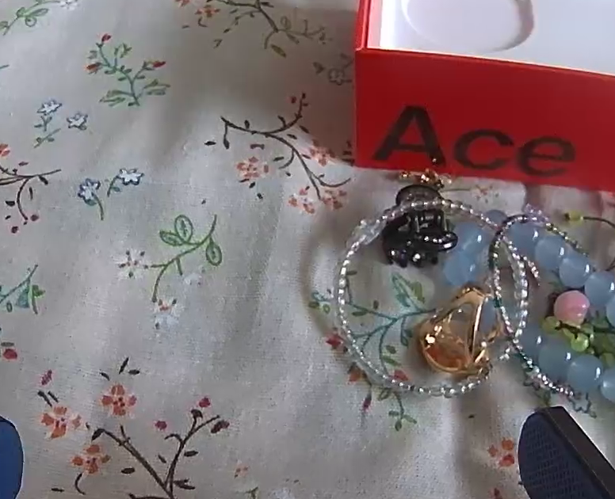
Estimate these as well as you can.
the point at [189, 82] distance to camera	227 mm
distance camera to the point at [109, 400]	162 mm
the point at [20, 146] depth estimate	210 mm
